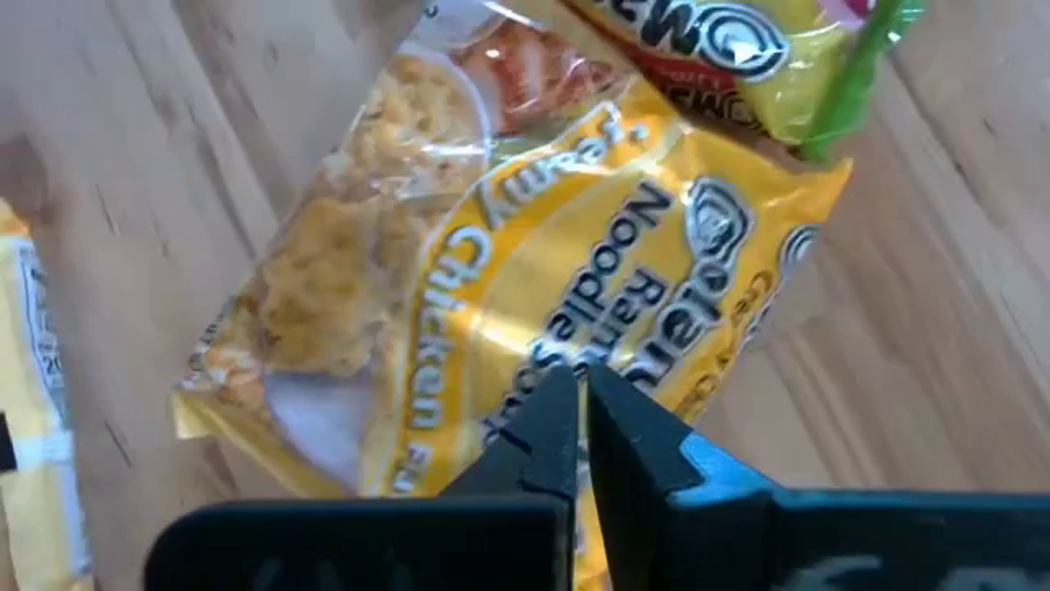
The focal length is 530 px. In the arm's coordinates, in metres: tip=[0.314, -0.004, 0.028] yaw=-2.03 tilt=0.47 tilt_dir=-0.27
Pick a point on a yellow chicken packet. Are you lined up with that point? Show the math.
Yellow chicken packet: at (494, 296)
Where the gripper would land: (587, 375)
Offset right in the image: about -0.020 m
Offset up in the image: about 0.019 m
Image right, in the arm's axes = (cos(yaw), sin(yaw)) = (cos(-2.03), sin(-2.03)) = (-0.443, -0.896)
Image up, in the arm's axes = (-sin(yaw), cos(yaw)) = (0.896, -0.443)
Move = offset right * image right + offset up * image up = -0.020 * (-0.443, -0.896) + 0.019 * (0.896, -0.443) = (0.026, 0.010) m
Goal = tip + move = (0.314, -0.004) + (0.026, 0.010) = (0.340, 0.006) m
Distance to move = sqrt(0.026^2 + 0.010^2) = 0.028 m
Lined up (within 0.02 m)? 0.028 >= 0.02, so no
